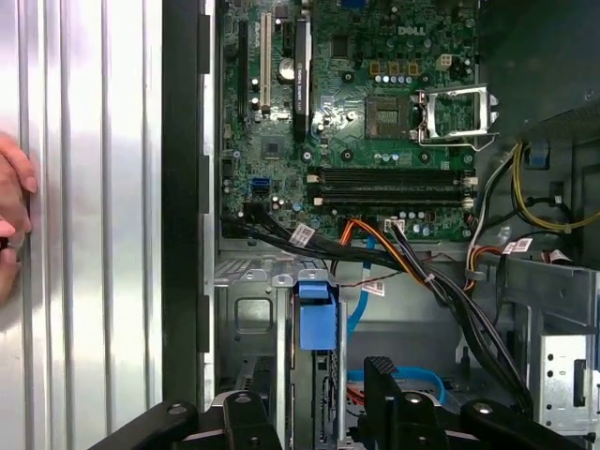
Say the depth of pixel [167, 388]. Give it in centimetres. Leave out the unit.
19.9

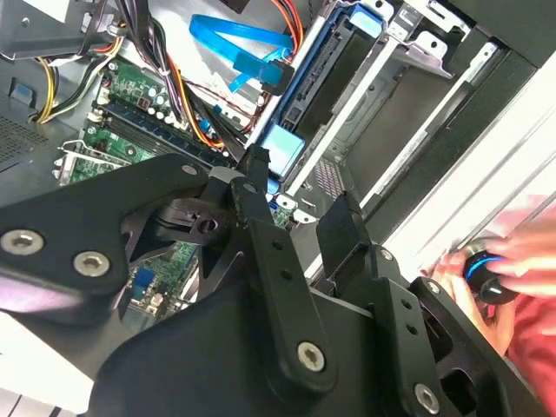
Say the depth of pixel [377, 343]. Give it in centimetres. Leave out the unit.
8.1

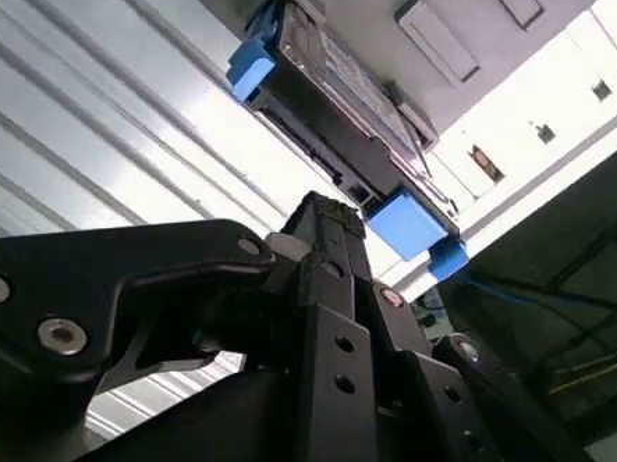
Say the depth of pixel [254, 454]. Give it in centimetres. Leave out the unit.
7.2

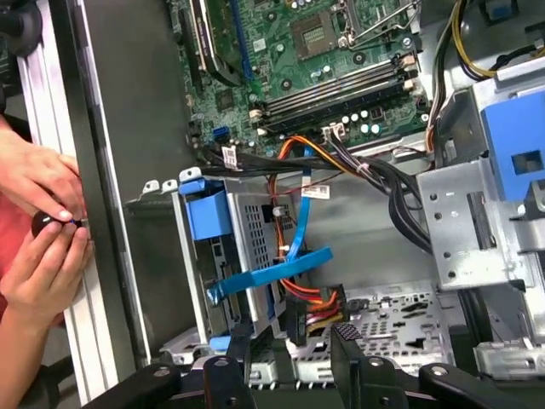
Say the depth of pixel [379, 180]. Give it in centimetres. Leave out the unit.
26.1

